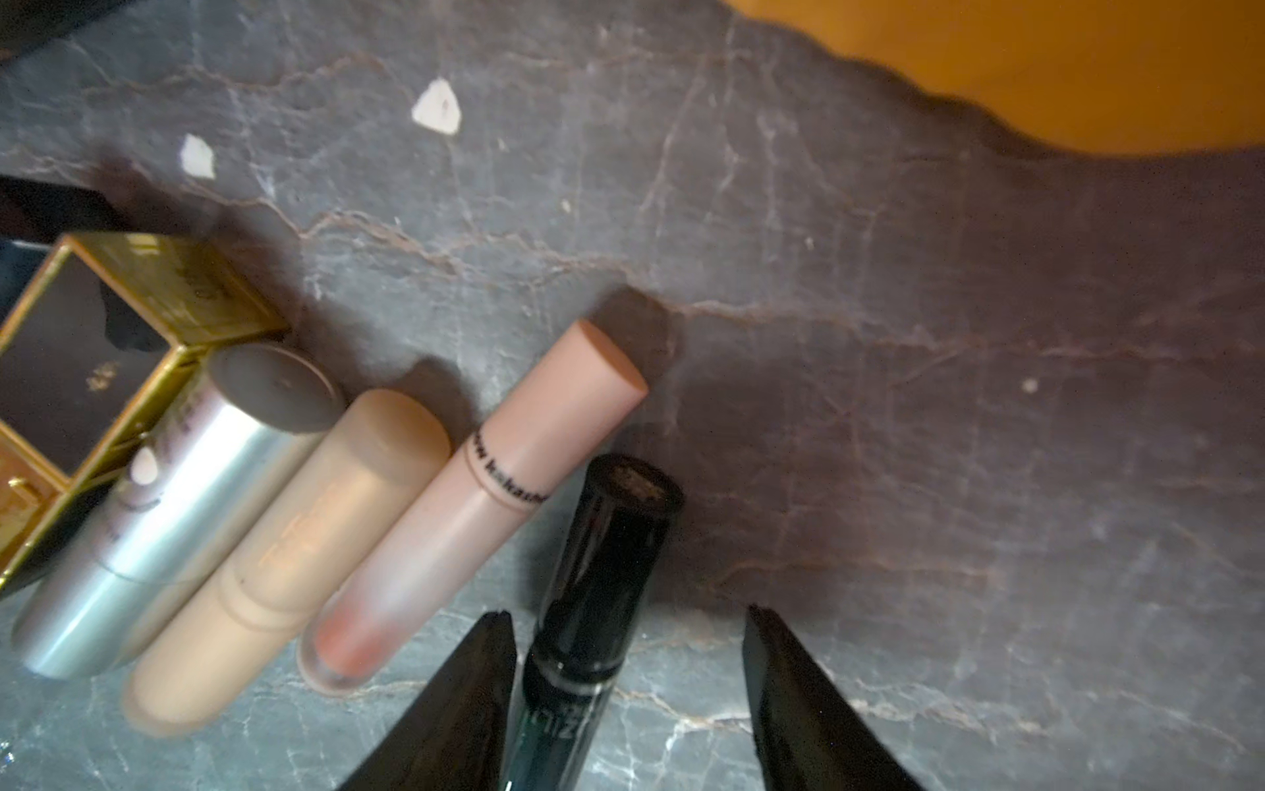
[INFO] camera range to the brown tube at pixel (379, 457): 0.08m.
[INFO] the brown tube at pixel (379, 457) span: 0.09m.
